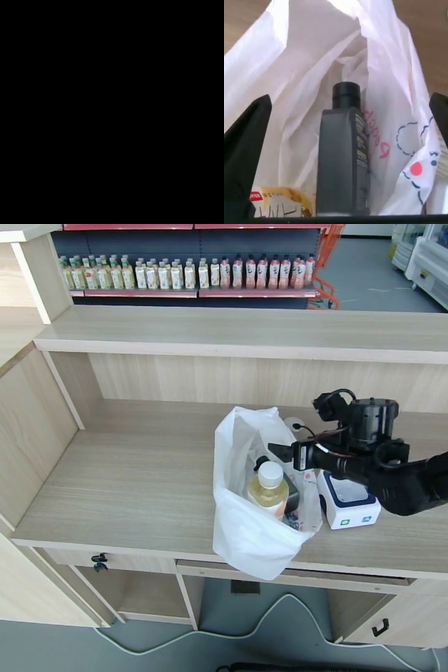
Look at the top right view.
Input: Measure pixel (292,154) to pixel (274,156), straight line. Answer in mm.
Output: 22 mm
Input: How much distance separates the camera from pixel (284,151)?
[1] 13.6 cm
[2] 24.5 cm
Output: [2] 24.5 cm
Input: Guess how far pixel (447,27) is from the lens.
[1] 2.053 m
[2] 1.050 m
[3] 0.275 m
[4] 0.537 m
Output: [3] 0.275 m
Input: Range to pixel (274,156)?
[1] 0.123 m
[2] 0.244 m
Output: [2] 0.244 m
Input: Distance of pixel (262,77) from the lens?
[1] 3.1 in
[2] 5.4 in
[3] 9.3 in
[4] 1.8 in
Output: [3] 9.3 in
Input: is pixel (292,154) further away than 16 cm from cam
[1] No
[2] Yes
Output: [2] Yes
